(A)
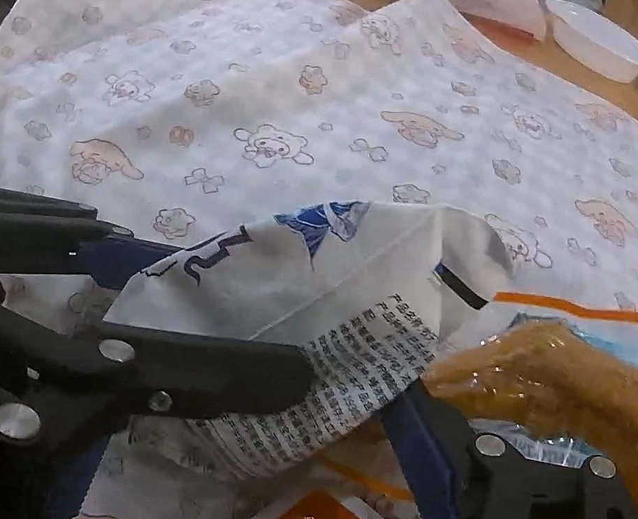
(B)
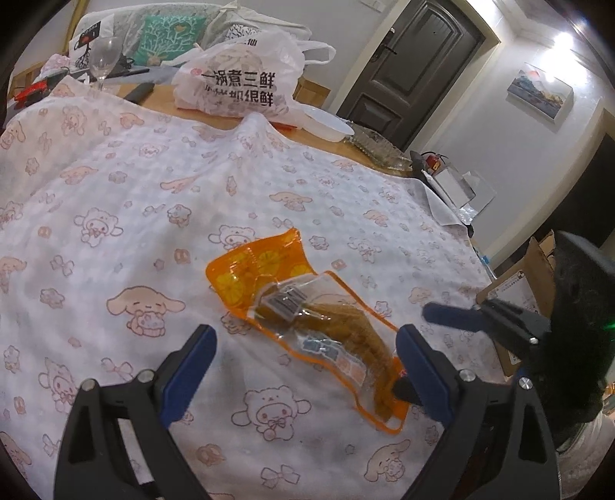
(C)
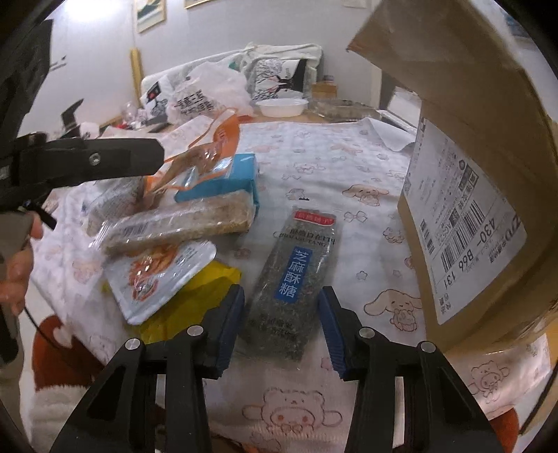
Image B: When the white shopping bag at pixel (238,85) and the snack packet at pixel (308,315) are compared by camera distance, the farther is the white shopping bag.
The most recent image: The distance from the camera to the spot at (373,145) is 0.331m.
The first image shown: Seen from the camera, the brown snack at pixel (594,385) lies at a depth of 0.097m.
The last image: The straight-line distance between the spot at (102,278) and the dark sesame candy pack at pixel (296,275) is 0.169m.
